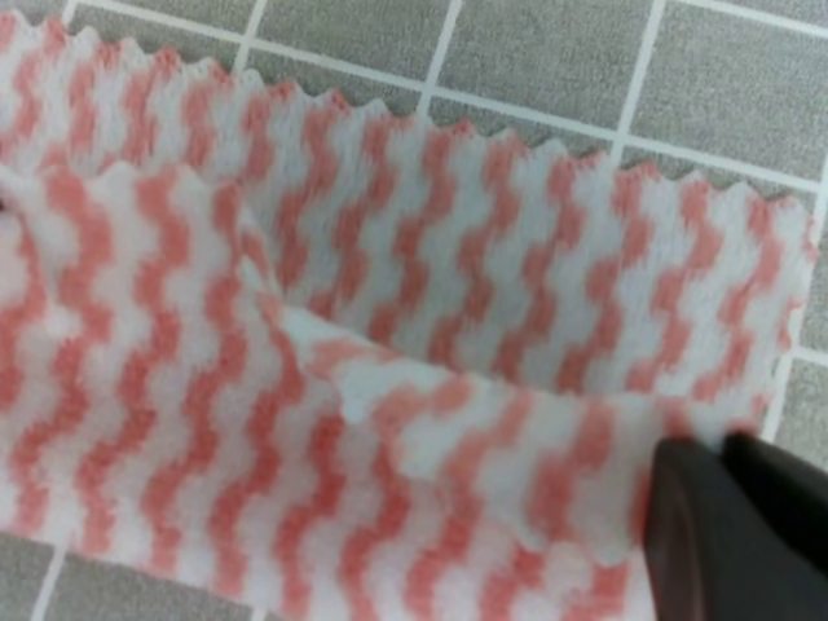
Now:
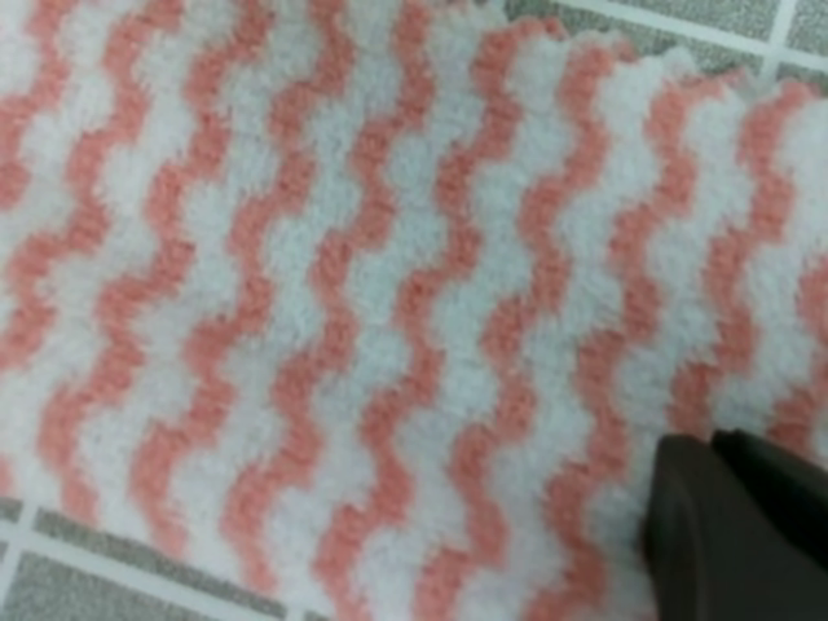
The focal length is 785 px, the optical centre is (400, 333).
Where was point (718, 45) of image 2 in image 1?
[580, 133]
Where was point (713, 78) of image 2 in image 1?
[573, 159]
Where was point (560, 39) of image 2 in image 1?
[465, 133]
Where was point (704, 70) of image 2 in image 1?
[570, 152]
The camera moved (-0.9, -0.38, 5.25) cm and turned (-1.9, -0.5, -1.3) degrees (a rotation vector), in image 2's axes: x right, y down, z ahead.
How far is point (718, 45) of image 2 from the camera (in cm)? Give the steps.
Same point in image 1: (580, 133)
Lens distortion: small
With the camera's turn undone = (580, 133) rotated by (1.9, 0.5, 1.3) degrees = (594, 109)
Parallax in x = 594 - 718 = -124 px
Pixels from centre = 594 - 400 = 194 px
Depth = (focal length * move right - pixels from centre * move ahead) / parallax = (785 * (-0.9) - 194 * 5.25) / (-124) = (-706.5 - 1018.5) / (-124) = -1725 / (-124) = 13.9 cm
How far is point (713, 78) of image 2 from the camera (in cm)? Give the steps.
Same point in image 1: (573, 159)
Lens distortion: small
With the camera's turn undone = (573, 159) rotated by (1.9, 0.5, 1.3) degrees = (586, 135)
Parallax in x = 586 - 713 = -127 px
Pixels from centre = 586 - 400 = 186 px
Depth = (focal length * move right - pixels from centre * move ahead) / parallax = (785 * (-0.9) - 186 * 5.25) / (-127) = (-706.5 - 976.5) / (-127) = -1683 / (-127) = 13.3 cm
